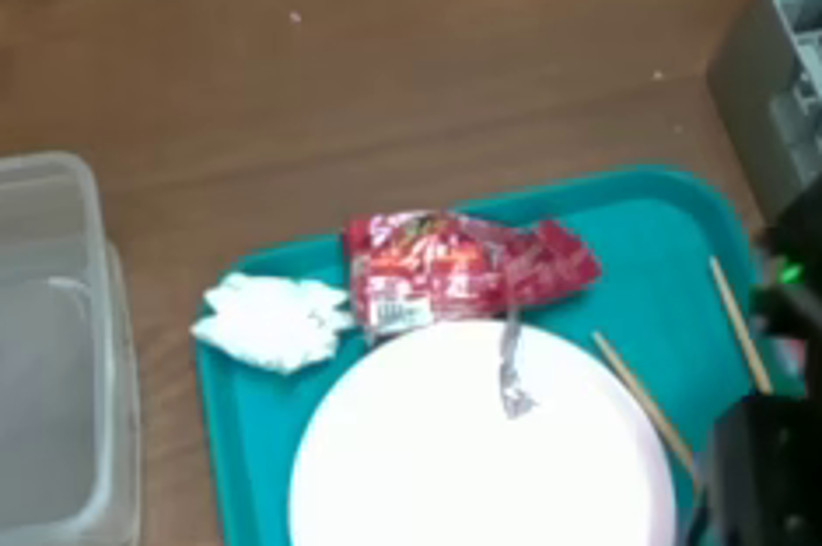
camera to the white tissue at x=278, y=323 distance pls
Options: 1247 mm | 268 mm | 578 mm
578 mm

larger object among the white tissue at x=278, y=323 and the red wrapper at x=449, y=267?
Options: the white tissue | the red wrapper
the red wrapper

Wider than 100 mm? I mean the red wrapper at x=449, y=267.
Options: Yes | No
No

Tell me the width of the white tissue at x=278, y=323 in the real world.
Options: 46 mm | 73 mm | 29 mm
46 mm

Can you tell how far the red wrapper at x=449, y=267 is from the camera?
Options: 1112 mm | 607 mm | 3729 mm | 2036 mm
607 mm

